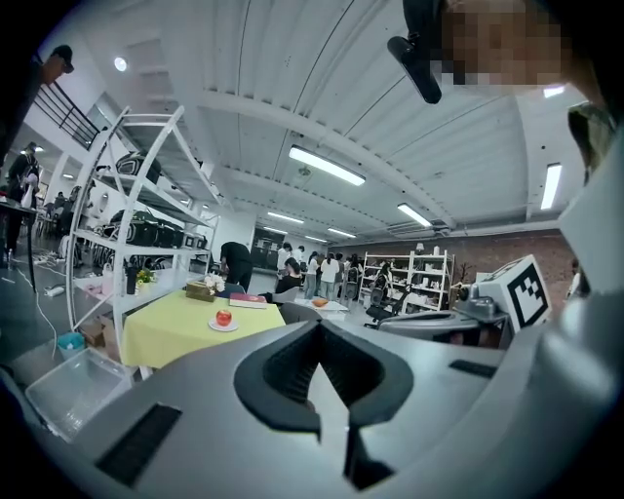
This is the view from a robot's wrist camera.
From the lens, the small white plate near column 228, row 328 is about 0.62 meters away.
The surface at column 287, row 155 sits 2.29 meters from the camera.
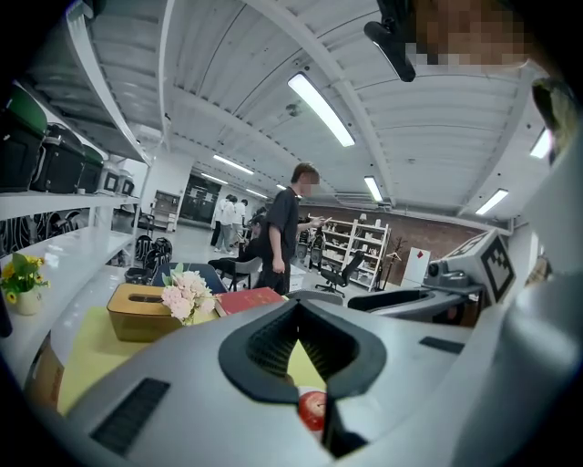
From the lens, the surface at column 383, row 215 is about 3.93 meters away.
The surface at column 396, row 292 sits 0.16 meters from the camera.
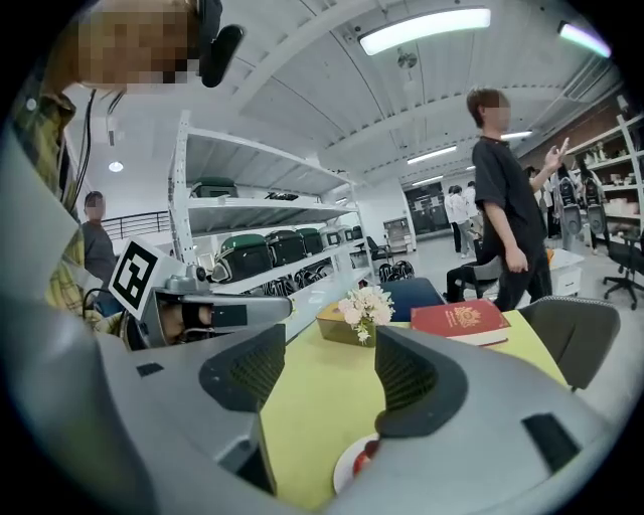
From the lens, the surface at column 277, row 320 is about 0.14 meters away.
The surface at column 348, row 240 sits 1.96 meters from the camera.
